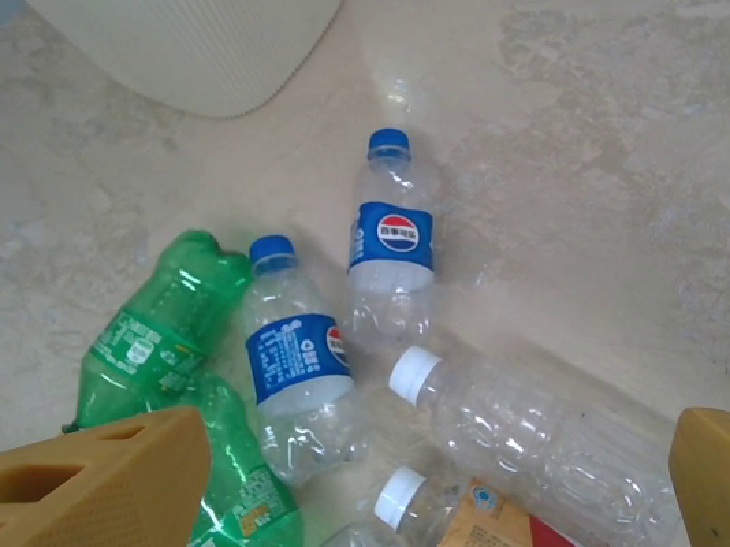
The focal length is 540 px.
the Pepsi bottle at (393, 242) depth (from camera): 0.334 m.
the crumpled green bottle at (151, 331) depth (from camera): 0.323 m.
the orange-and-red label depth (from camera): 0.261 m.
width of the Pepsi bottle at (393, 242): 0.051 m.
